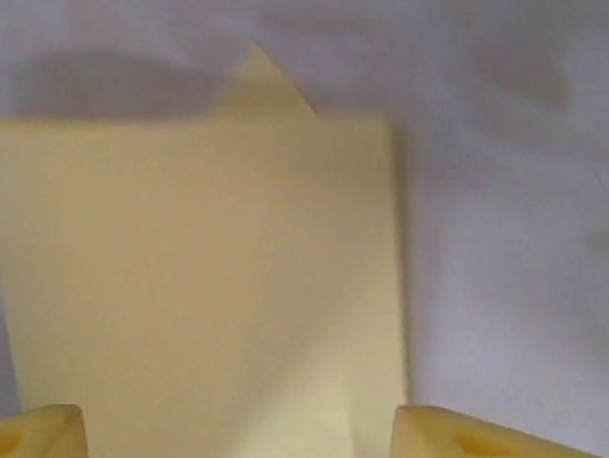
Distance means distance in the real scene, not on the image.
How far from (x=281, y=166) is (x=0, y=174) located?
0.264 feet

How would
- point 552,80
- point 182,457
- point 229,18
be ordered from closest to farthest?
point 552,80 → point 229,18 → point 182,457

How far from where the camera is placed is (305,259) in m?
0.13

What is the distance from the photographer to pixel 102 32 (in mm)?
149

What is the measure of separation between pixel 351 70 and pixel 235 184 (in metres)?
0.03

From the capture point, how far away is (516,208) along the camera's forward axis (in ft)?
0.36

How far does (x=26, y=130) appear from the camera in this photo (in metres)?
0.17

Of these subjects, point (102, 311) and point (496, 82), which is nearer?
point (496, 82)

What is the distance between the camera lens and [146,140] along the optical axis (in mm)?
147

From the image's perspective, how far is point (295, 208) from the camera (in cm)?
13.1

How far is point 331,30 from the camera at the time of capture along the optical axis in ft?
0.40

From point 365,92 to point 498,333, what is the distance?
0.132 feet

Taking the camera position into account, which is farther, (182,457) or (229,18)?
(182,457)

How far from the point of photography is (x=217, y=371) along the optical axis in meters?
0.15

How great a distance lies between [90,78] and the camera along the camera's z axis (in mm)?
154

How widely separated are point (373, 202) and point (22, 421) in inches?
2.42

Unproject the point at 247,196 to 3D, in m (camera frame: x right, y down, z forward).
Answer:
(-0.010, -0.006, 0.136)

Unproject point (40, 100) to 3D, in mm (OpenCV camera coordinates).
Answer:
(-57, -28, 164)

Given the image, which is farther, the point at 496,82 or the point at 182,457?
the point at 182,457

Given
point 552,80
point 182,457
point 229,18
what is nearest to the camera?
point 552,80

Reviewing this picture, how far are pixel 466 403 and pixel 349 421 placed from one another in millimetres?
22

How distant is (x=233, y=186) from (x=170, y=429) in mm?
55

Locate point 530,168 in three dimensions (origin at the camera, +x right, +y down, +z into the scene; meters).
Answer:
(0.030, -0.008, 0.108)
